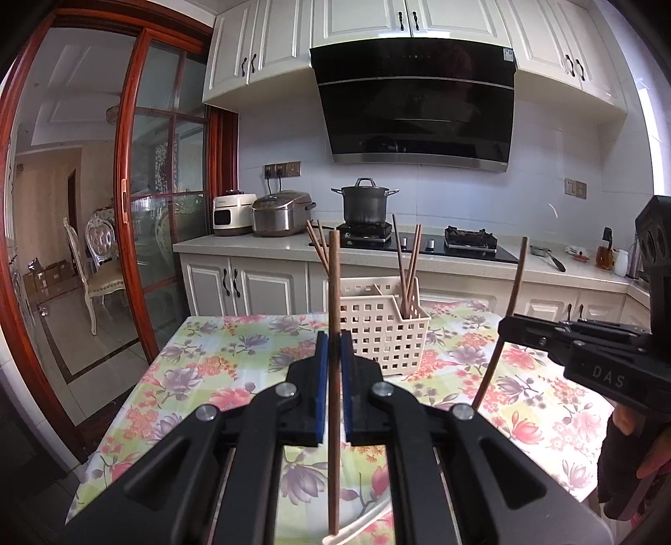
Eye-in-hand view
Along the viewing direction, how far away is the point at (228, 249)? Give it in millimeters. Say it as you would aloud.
One thousand forty-seven millimetres.

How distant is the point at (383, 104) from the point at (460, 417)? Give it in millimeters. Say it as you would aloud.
One thousand two hundred forty-four millimetres.

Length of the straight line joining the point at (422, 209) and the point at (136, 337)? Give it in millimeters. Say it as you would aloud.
Two thousand four hundred ten millimetres.

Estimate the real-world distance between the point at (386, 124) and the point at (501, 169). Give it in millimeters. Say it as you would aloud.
Six hundred twelve millimetres.

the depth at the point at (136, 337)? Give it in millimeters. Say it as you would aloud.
One thousand seven hundred twenty-seven millimetres.

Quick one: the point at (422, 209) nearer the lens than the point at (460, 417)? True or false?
False.

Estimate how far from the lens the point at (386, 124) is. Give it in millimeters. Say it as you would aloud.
One thousand forty-nine millimetres.

